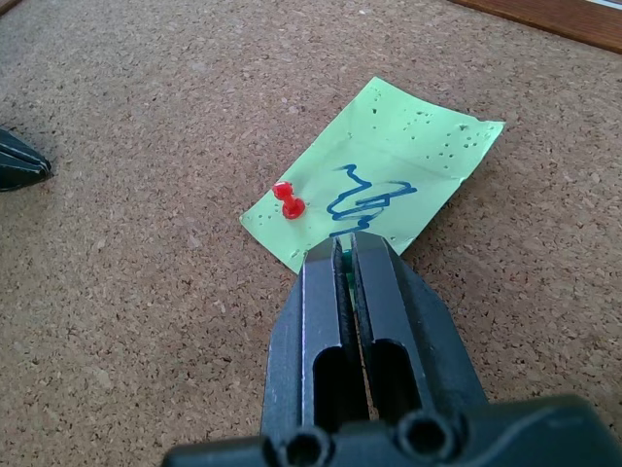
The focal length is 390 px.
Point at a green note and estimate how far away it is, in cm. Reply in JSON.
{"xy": [380, 186], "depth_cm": 12.1}
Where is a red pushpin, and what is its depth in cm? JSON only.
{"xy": [288, 202], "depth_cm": 12.8}
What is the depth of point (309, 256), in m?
0.097
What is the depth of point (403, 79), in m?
0.156
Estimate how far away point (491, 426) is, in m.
0.045
